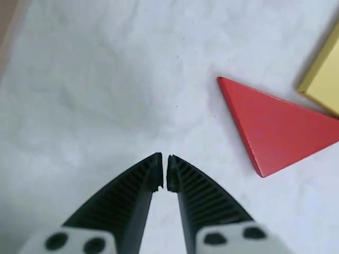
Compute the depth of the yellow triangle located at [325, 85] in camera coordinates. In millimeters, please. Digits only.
149
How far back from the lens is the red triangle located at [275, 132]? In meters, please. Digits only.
0.154
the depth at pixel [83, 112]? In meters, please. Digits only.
0.147
